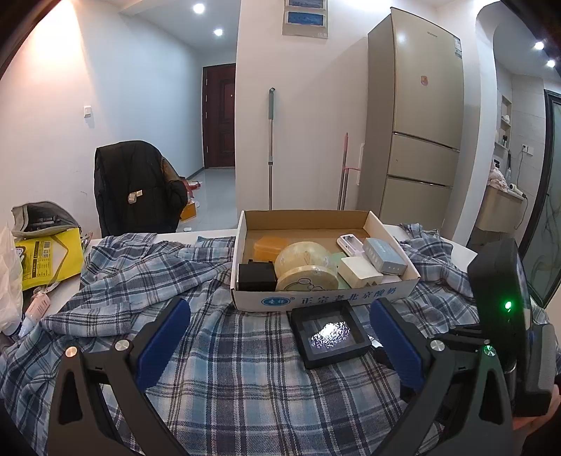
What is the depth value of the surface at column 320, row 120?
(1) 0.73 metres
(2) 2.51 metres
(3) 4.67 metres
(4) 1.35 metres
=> 4
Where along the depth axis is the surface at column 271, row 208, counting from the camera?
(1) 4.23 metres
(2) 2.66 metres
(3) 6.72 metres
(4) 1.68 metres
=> 4
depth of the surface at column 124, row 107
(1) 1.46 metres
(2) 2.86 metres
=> 1
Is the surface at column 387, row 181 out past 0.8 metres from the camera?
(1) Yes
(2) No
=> 1
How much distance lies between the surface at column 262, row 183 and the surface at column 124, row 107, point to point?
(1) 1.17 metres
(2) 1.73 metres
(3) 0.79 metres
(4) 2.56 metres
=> 2
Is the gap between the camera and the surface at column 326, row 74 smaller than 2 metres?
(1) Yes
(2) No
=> 1
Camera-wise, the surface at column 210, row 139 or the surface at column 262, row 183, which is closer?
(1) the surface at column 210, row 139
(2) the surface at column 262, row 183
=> 2
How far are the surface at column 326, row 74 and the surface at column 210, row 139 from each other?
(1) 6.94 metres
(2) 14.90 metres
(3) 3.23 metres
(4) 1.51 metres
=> 3
